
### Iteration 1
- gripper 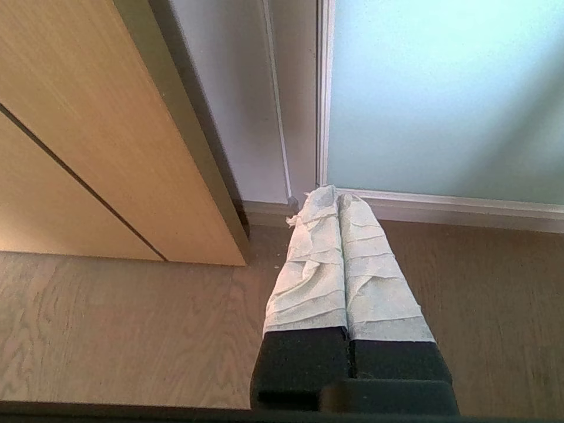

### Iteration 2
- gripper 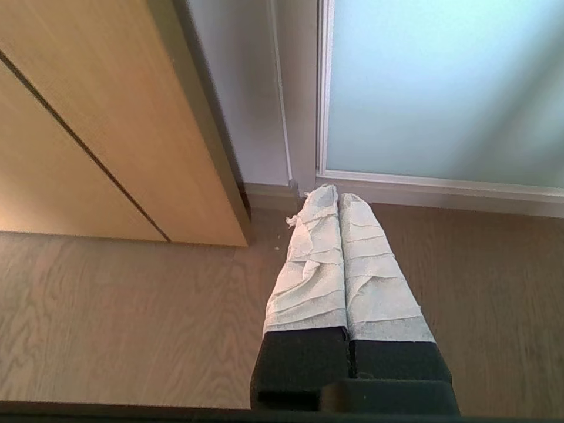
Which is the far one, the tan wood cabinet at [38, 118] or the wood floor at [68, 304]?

The wood floor.

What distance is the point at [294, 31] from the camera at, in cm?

About 42.4 cm.

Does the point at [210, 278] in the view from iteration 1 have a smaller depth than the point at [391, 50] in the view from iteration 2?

Nope.

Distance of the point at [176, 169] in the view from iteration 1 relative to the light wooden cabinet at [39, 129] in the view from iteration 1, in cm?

About 12.5 cm.

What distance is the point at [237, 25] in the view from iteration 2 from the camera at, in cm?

About 41.0 cm.

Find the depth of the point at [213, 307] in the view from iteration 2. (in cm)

About 69.5 cm.

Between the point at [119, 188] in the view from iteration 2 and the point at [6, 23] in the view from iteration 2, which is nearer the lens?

The point at [6, 23] in the view from iteration 2.

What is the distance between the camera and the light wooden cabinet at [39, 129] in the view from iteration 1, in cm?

About 35.8 cm.

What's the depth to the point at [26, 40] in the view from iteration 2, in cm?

About 31.4 cm.

